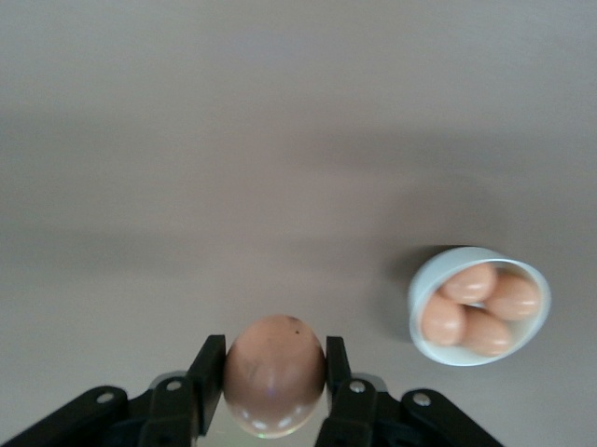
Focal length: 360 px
Q: In this image, is the orange-brown egg @ [515, 298] narrower than 30 mm? Reply YES or NO.
A: NO
